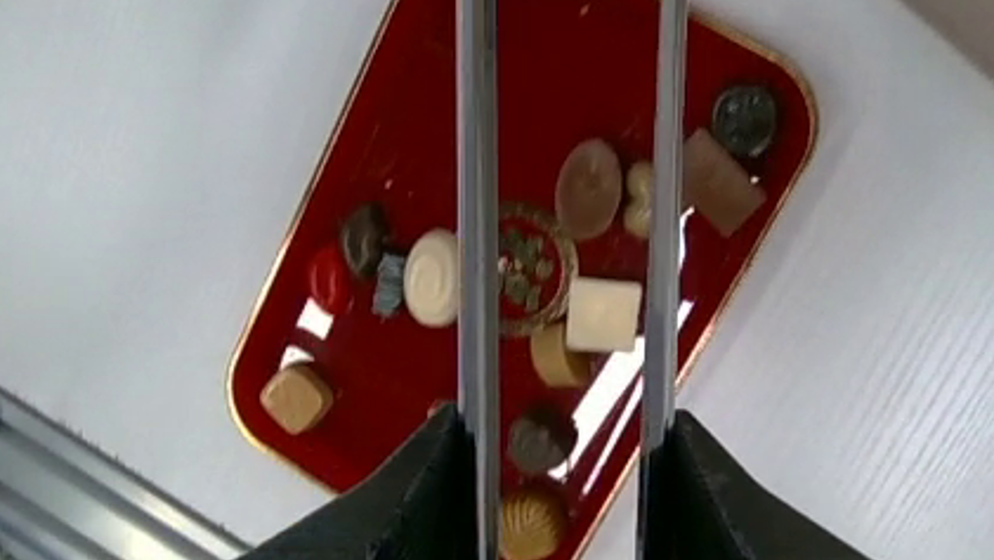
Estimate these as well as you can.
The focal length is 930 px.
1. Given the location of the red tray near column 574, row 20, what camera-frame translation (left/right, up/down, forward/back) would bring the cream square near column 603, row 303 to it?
Left: 1.1 cm, then up: 10.9 cm, then forward: 0.1 cm
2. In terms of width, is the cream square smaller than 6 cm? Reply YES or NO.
YES
